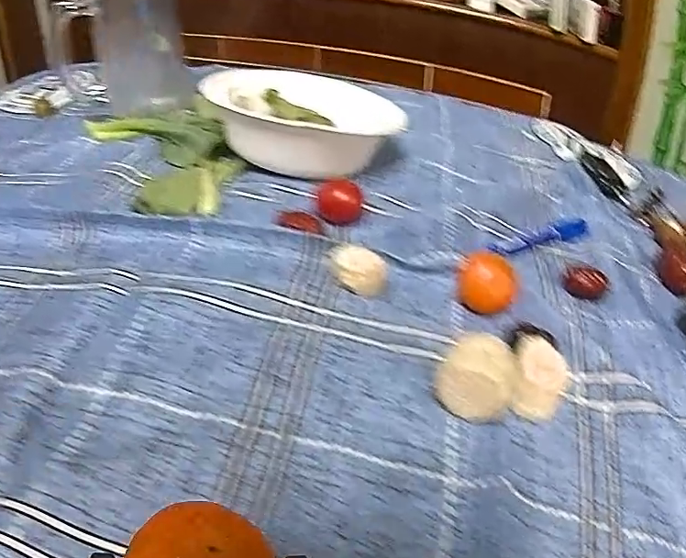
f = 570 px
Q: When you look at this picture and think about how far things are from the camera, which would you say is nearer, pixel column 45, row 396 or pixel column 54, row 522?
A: Of pixel column 45, row 396 and pixel column 54, row 522, the camera is closer to pixel column 54, row 522.
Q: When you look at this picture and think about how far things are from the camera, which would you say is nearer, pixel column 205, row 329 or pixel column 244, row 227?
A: Of pixel column 205, row 329 and pixel column 244, row 227, the camera is closer to pixel column 205, row 329.
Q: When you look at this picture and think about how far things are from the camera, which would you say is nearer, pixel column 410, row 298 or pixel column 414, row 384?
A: Of pixel column 410, row 298 and pixel column 414, row 384, the camera is closer to pixel column 414, row 384.
